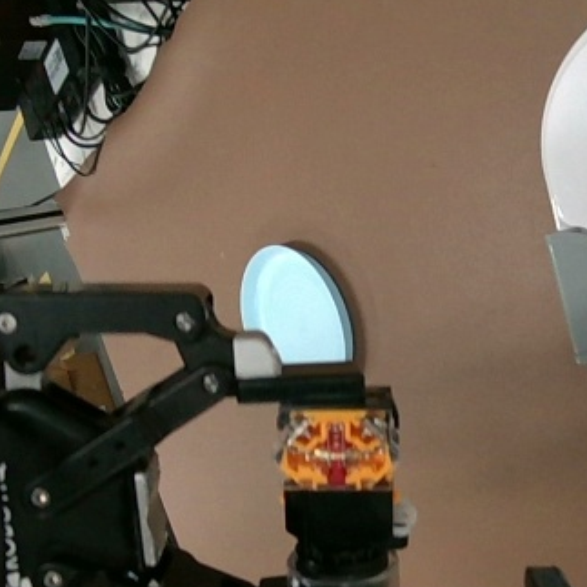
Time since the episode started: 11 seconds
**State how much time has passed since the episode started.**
11 seconds

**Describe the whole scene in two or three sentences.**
A black robot gripper reaches in from the lower left over a brown surface, next to a device with a clear and orange top on a black body. A shallow light blue dish lies just beyond it, and white and grey objects are partly visible at the right edge. Tangled black cables and a black adapter sit in the upper left corner.

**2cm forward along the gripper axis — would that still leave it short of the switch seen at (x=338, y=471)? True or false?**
True

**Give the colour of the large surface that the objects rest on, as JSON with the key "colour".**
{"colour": "brown"}

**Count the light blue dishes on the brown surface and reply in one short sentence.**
There is one light blue dish.

